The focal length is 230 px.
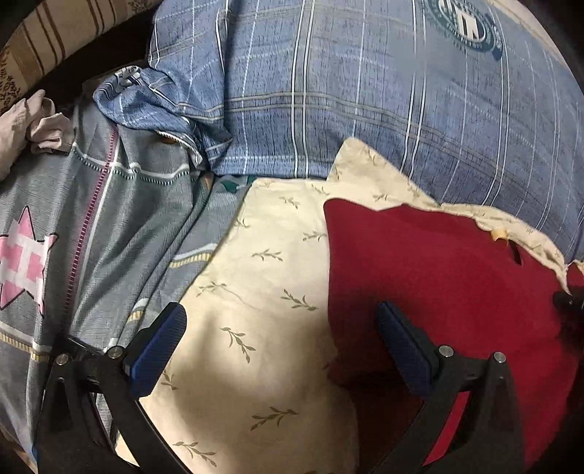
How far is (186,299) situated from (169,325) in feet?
0.223

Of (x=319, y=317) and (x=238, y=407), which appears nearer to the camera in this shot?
(x=238, y=407)

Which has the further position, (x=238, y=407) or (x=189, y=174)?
(x=189, y=174)

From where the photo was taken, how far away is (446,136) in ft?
0.664

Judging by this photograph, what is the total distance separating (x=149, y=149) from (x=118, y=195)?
0.251 ft

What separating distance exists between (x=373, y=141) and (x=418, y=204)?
94 mm

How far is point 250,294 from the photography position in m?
0.145

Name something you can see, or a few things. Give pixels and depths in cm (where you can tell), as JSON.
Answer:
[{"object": "pink star", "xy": [21, 258]}, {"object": "large blue plaid pillow", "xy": [365, 90], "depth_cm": 21.2}, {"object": "small red garment", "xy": [445, 276]}, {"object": "beige crumpled cloth", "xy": [25, 123]}]

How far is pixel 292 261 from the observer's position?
16.9cm

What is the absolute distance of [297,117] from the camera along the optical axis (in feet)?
0.807

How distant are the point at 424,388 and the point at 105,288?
0.227 m

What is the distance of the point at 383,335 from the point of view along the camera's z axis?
0.322 ft

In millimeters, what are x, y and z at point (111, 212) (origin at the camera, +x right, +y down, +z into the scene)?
(-168, -26, 176)

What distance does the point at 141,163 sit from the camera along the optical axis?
0.209 meters

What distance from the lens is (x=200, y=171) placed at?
0.283 m

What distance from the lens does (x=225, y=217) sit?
8.26 inches

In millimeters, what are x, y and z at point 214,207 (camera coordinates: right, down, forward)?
(-69, -32, 224)

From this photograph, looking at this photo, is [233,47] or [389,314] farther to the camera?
[233,47]
